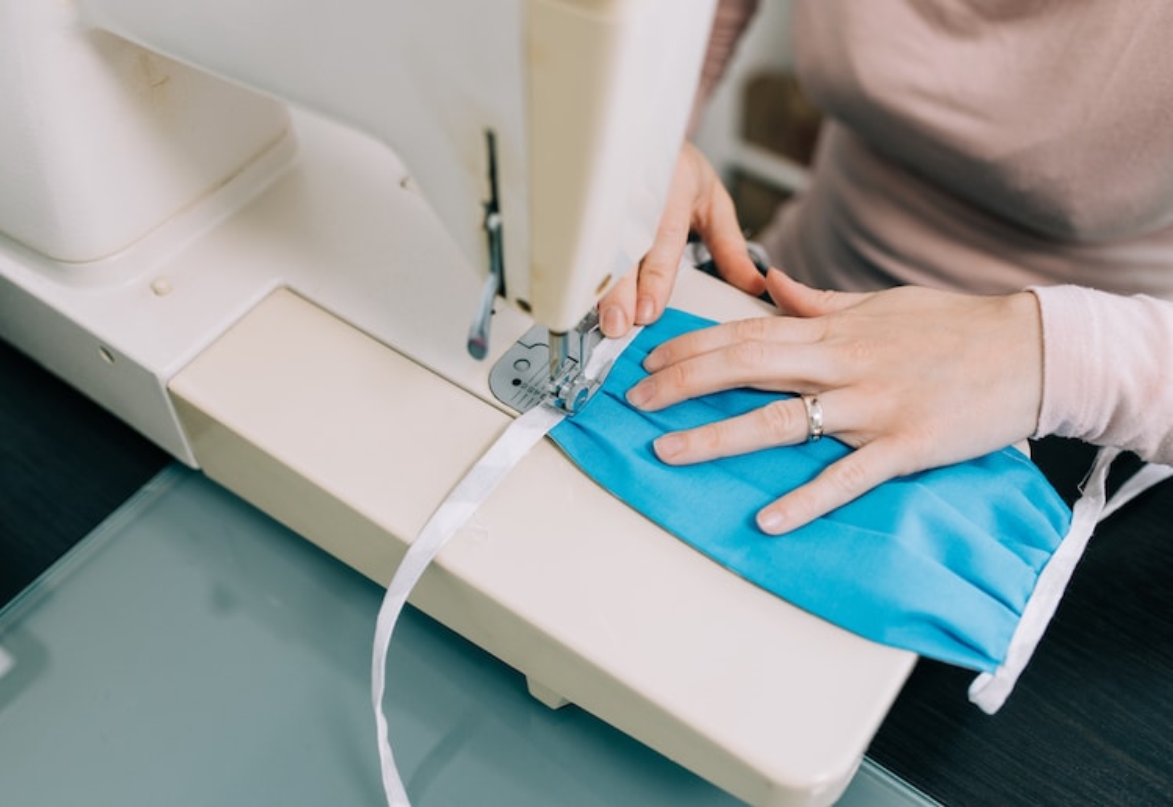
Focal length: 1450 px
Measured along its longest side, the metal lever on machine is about 0.08 m.
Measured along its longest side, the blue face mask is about 0.18 m.
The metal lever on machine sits 0.48 m from the camera.
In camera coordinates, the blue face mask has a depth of 0.49 m.
